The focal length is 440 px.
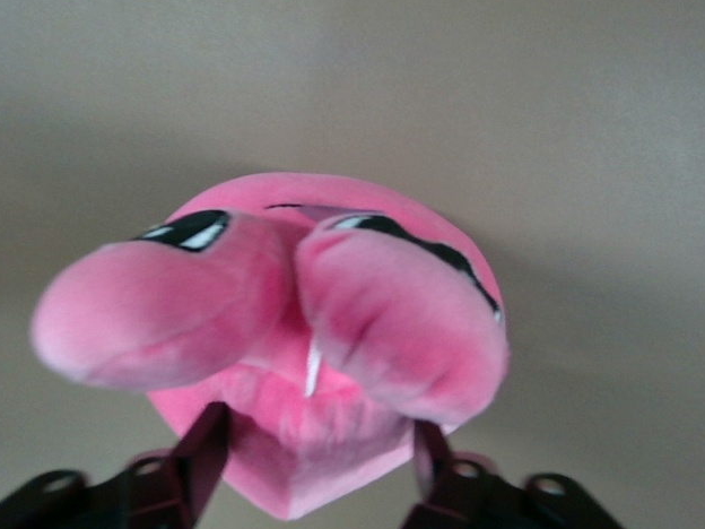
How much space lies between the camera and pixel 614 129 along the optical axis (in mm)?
238

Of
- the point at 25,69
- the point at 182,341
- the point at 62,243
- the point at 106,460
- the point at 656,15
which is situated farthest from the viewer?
the point at 106,460

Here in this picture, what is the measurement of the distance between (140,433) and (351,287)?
0.305 m

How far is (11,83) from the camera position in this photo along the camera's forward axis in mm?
261

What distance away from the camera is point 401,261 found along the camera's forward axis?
9.5 centimetres

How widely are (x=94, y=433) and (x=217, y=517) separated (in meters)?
0.114

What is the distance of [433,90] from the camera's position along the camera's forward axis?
0.791 feet

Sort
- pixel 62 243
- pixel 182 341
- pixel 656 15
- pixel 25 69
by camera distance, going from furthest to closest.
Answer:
pixel 62 243
pixel 25 69
pixel 656 15
pixel 182 341

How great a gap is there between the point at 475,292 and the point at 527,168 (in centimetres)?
17.7

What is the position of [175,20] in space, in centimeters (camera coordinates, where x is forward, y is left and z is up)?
(24.3, 9.9, 13.6)

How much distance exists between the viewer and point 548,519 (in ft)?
0.308

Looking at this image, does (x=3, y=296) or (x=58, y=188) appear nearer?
(x=58, y=188)

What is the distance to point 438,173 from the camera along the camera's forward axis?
0.831 feet

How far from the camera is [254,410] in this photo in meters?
0.140

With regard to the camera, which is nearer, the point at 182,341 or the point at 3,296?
the point at 182,341

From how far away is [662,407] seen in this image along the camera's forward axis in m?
0.281

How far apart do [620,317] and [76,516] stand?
285mm

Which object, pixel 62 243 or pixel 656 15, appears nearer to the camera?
pixel 656 15

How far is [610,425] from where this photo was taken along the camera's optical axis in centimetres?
28.8

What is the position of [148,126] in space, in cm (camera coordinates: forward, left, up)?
(26.0, 12.2, 8.3)

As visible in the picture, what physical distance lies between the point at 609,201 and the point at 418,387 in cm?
21.9

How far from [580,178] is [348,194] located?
13.3cm

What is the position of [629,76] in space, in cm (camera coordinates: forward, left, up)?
(23.1, -14.8, 10.0)
